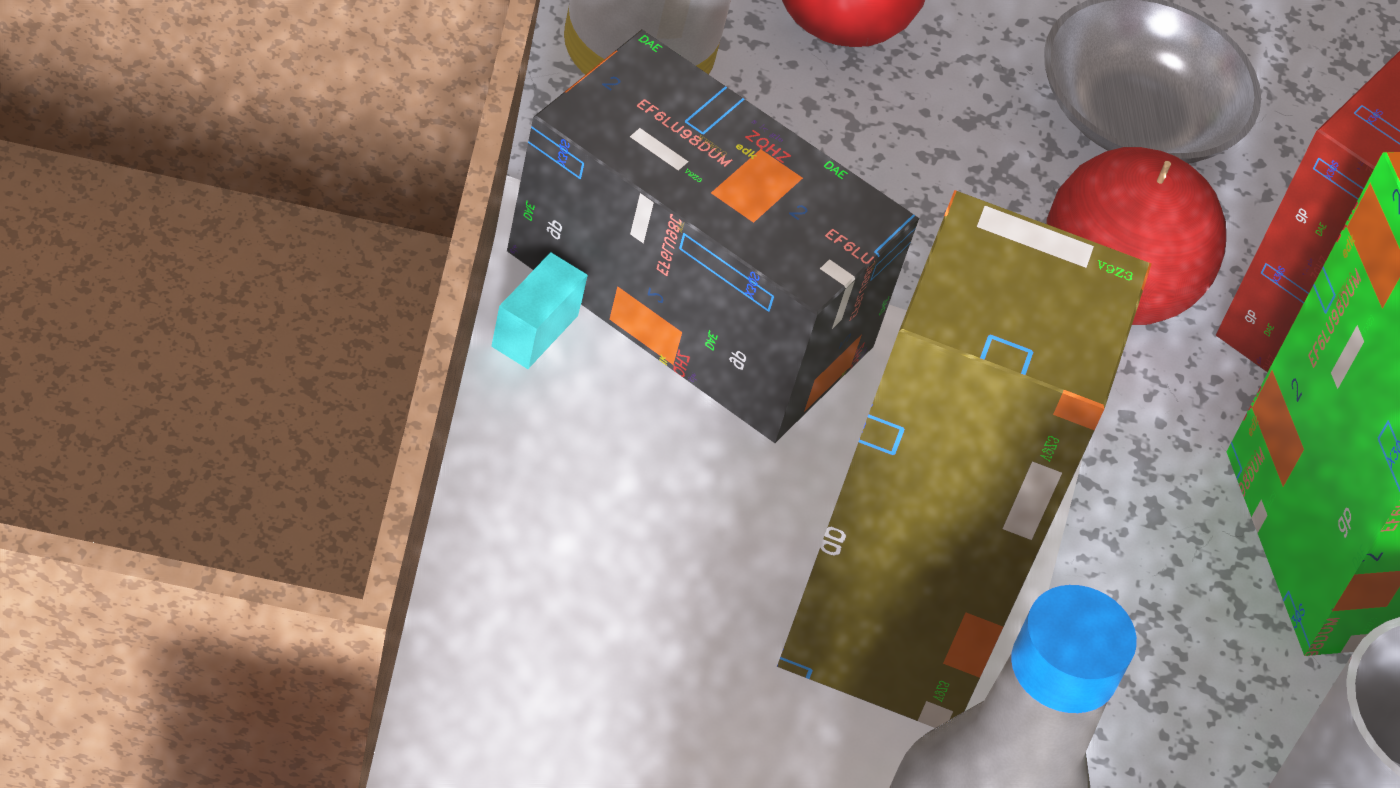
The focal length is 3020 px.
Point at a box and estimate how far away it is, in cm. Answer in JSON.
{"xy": [710, 232], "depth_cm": 107.7}
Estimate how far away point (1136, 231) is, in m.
1.146
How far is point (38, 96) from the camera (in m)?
1.121
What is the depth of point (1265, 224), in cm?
124.2
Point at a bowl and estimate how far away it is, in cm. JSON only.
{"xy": [1151, 78], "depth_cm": 127.8}
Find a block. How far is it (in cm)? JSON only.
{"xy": [539, 310], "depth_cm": 111.0}
